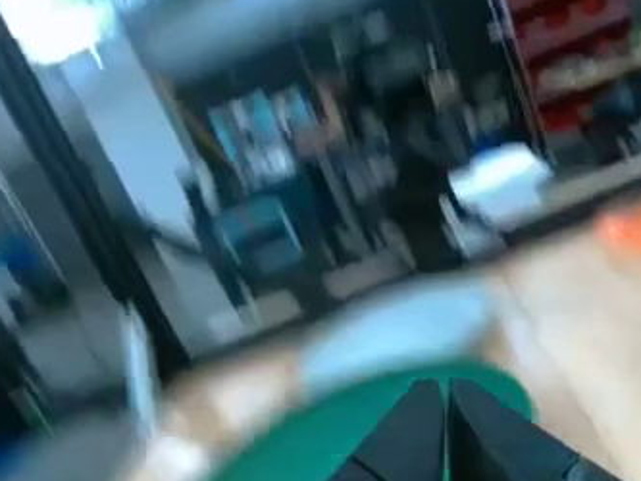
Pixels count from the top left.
You point straight at the green plate located at 282,468 after moving 82 mm left and 217 mm down.
Counting only the direction the gripper points, the green plate located at 282,468 is ahead of the jaw tips by 280 mm.
